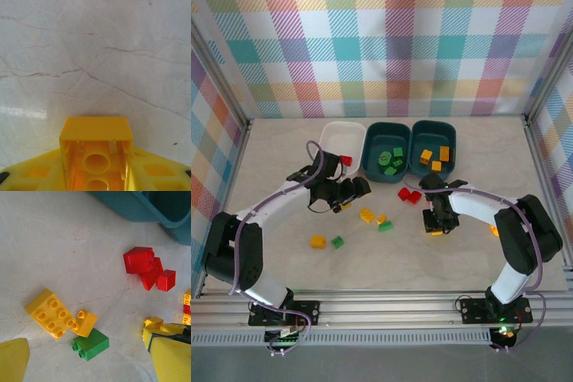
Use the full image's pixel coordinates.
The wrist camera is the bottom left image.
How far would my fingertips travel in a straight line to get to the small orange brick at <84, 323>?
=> Roughly 4.2 in
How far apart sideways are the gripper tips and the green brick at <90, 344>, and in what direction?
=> 0.1 in right
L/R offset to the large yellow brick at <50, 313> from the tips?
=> 1.6 in left
